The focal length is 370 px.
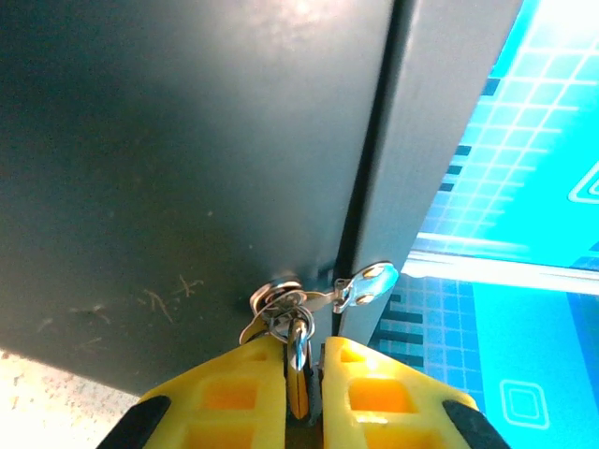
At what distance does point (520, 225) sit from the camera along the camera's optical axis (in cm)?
67.7

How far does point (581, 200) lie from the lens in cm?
60.2

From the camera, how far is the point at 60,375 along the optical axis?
0.505 ft

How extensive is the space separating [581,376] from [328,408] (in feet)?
2.751

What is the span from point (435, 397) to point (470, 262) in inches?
31.35

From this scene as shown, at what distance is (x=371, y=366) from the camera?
0.073 meters

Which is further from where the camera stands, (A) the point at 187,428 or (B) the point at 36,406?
(B) the point at 36,406

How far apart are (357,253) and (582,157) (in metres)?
0.606

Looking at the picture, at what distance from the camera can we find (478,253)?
77.0 centimetres

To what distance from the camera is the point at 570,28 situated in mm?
397

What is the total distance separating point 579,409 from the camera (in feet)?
2.093

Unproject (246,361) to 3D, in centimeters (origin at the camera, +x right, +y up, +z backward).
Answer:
(-1.1, -2.9, -7.6)

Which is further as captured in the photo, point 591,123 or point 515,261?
point 515,261

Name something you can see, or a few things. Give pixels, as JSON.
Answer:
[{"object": "tin", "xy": [187, 140]}]

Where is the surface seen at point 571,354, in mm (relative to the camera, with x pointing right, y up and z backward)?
(522, -250, -691)

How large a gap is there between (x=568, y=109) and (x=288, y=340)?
1.834ft

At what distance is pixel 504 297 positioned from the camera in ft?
2.495

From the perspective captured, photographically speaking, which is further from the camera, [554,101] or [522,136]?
[522,136]
